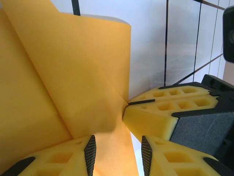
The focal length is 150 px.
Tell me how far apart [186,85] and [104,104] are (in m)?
0.078

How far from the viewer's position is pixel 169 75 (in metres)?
0.165

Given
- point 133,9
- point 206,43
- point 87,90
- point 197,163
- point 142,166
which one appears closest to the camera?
point 197,163

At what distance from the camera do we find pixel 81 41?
0.075 m

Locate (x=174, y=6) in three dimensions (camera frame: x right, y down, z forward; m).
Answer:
(0.059, -0.084, 0.146)

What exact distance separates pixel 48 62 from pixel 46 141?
0.041 meters

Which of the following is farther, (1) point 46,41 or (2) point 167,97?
(2) point 167,97

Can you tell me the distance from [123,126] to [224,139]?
66 mm

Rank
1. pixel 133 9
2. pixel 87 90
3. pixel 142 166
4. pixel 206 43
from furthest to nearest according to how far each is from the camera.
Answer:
1. pixel 206 43
2. pixel 142 166
3. pixel 133 9
4. pixel 87 90

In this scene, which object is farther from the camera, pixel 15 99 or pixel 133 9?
pixel 133 9

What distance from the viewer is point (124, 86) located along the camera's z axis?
0.110 meters

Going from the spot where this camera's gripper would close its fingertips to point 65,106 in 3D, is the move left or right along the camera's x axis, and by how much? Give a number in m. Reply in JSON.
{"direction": "left", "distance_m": 0.028}

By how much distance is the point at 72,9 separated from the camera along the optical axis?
0.072m

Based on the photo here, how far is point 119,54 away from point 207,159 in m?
0.076

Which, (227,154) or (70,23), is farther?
(227,154)

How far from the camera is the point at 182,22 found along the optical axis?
0.544 feet

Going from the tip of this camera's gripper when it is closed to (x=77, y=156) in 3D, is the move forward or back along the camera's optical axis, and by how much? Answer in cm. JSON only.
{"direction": "back", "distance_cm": 2.9}

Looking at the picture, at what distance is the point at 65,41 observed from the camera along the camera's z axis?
6.8 centimetres

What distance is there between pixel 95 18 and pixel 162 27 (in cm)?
7.9

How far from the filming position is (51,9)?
6.2 cm

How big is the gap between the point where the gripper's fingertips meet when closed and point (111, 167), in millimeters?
31

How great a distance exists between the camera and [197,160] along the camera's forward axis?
0.061 m

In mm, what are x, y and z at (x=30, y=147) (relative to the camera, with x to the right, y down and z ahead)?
(-42, 28, 69)

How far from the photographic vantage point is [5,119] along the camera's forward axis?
6.0cm

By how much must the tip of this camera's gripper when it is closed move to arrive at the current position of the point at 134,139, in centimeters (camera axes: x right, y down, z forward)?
(1.5, 1.3, 4.2)

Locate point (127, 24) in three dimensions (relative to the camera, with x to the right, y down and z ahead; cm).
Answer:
(0.8, -4.5, 10.2)
